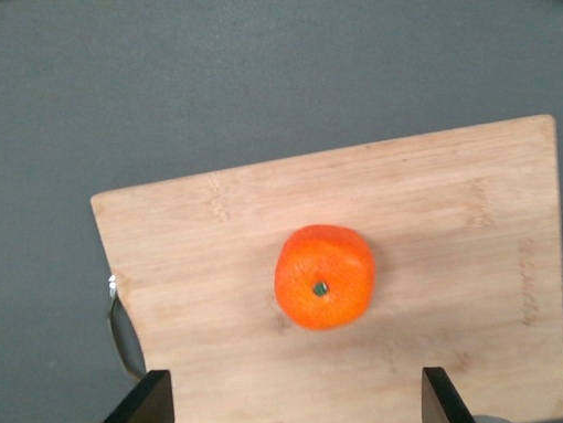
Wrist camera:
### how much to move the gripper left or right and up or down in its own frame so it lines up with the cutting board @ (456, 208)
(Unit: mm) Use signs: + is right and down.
(103, -68)

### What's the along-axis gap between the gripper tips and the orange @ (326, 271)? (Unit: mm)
100

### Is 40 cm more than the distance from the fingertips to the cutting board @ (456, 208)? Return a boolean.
True

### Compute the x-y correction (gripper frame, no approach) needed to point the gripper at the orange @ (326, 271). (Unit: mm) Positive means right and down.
(10, -31)

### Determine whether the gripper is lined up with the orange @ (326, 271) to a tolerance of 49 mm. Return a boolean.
True

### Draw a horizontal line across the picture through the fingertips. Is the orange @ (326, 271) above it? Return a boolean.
True

